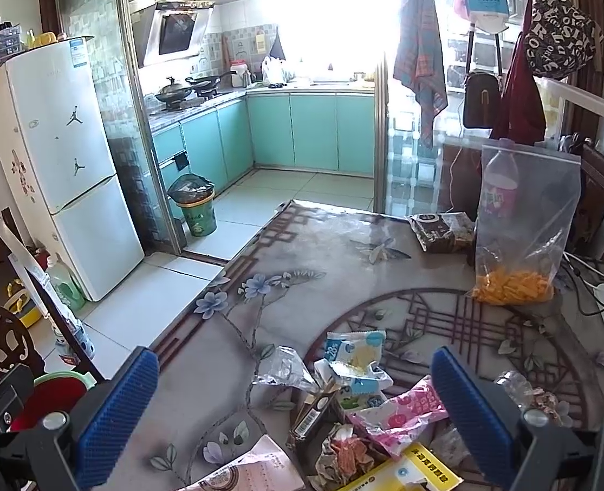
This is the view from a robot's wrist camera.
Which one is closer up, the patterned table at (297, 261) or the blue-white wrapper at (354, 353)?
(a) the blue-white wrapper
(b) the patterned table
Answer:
a
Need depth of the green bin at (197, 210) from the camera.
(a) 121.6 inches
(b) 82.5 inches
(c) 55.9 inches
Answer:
b
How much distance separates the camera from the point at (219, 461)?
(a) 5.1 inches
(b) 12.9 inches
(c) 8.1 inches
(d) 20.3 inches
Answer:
b
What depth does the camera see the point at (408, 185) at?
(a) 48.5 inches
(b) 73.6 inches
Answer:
a
